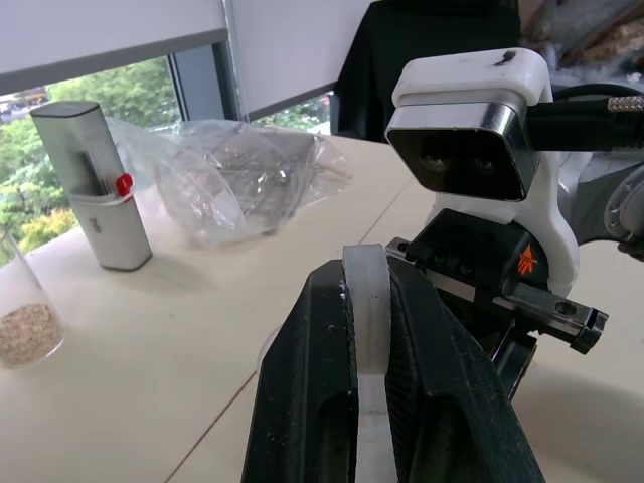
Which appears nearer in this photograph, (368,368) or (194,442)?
(368,368)

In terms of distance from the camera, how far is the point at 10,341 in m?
0.35

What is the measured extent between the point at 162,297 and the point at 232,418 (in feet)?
0.58

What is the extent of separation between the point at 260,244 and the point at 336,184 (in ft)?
0.56

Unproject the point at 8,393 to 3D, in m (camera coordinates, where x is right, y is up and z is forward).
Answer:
(-0.261, -0.126, 0.325)

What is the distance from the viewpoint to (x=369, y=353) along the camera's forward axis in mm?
83

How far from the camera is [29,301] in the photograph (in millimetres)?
349

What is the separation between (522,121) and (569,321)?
0.07 metres

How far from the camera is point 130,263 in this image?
18.17 inches

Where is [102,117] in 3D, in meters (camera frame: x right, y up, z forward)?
(-0.218, 0.124, 0.389)

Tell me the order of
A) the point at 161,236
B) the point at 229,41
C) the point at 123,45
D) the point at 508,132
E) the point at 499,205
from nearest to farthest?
the point at 508,132, the point at 499,205, the point at 161,236, the point at 123,45, the point at 229,41

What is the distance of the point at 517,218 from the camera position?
0.15 meters

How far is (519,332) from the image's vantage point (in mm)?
142

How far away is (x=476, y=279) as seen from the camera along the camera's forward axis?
5.40 inches

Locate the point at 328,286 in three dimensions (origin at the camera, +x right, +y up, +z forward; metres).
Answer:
(0.001, -0.009, 0.080)

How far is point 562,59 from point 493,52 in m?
1.61

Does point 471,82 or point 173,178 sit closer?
point 471,82

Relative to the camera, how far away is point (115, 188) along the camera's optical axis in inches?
16.47

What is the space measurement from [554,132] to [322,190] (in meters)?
0.49

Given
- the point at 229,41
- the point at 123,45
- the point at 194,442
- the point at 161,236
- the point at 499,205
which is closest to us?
the point at 499,205

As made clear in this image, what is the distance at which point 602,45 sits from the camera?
1296 mm

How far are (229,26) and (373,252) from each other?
42.67 inches

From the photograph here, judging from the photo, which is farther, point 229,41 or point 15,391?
point 229,41
